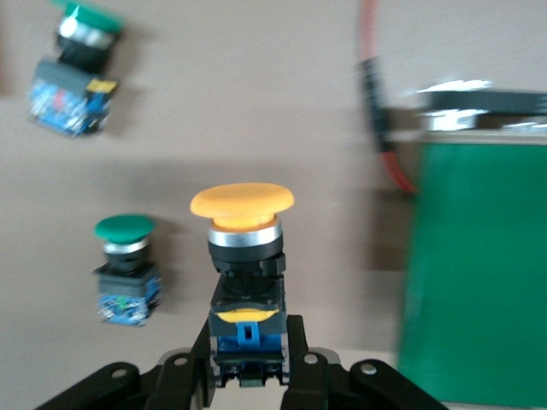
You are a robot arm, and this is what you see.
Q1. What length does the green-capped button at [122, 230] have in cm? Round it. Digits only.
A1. 4

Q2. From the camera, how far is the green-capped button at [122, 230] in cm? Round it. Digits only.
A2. 23

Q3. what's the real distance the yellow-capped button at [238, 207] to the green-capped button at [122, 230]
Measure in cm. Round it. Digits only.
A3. 15

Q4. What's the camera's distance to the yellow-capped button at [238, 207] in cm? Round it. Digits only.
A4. 11

